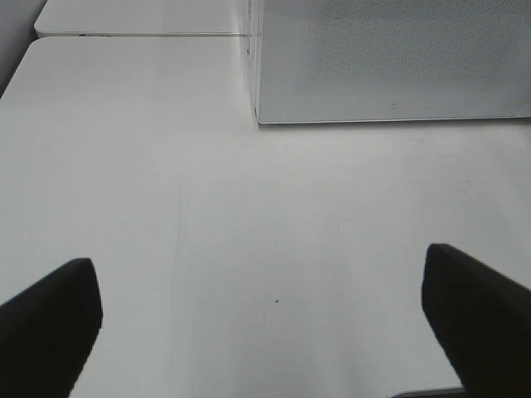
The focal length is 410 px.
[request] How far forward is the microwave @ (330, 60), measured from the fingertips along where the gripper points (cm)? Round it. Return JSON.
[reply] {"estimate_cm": 37}
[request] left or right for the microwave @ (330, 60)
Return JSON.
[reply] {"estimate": "right"}
